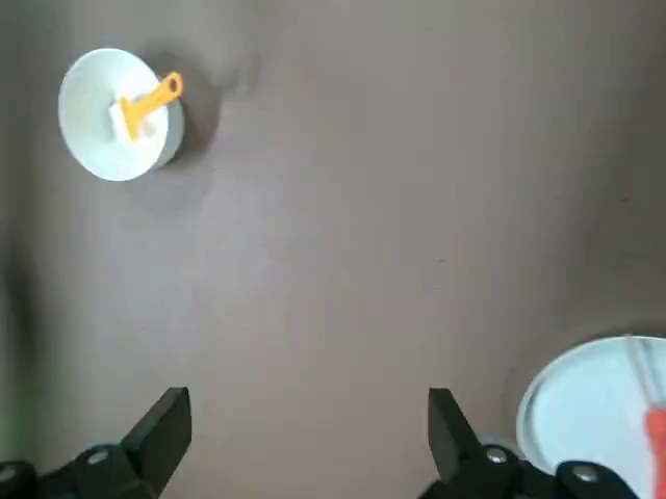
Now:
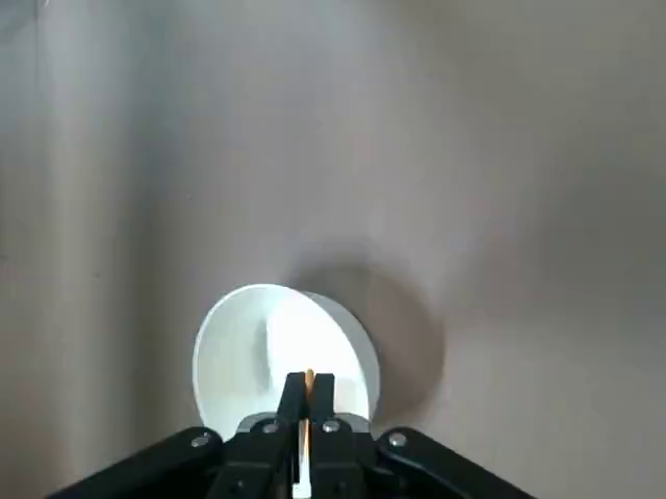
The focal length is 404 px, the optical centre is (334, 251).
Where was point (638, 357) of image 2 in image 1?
[299, 145]
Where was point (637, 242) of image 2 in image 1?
[305, 87]
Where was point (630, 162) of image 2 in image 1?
[306, 45]
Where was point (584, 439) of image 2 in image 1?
[274, 187]
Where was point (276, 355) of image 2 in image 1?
[115, 139]
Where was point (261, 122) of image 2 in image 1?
out of view
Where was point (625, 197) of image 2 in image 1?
[303, 63]
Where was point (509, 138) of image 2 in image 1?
[257, 22]
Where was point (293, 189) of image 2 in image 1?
[134, 32]
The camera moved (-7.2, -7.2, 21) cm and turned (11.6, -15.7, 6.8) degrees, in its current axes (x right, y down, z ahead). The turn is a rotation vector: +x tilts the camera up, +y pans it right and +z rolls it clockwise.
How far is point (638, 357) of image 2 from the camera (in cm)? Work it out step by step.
Same point in image 1: (299, 145)
Lens distortion: small
Corrected for the turn = (299, 145) rotated by (-11.6, 15.7, -6.8) degrees = (403, 227)
Shift in x = 403 - 638 = -235 px
Pixels from centre = 403 - 334 = 69 px
Depth = (focal length * move right - pixels from centre * move ahead) / shift = (404 * (-7.2) - 69 * 21) / (-235) = (-2908.8 - 1449) / (-235) = -4357.8 / (-235) = 18.5 cm
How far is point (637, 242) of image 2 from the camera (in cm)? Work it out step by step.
Same point in image 1: (305, 87)
Lens distortion: small
Corrected for the turn = (305, 87) rotated by (-11.6, 15.7, -6.8) degrees = (402, 173)
Shift in x = 402 - 637 = -235 px
Pixels from centre = 402 - 334 = 68 px
Depth = (focal length * move right - pixels from centre * move ahead) / shift = (404 * (-7.2) - 68 * 21) / (-235) = (-2908.8 - 1428) / (-235) = -4336.8 / (-235) = 18.5 cm
